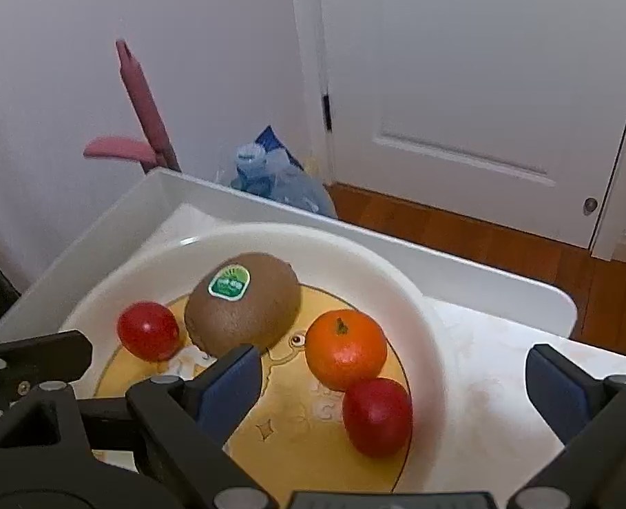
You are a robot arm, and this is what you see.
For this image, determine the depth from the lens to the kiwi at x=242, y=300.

23.3 cm.

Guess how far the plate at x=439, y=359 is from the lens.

20.9 cm.

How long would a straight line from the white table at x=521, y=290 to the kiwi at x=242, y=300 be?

13.1 cm.

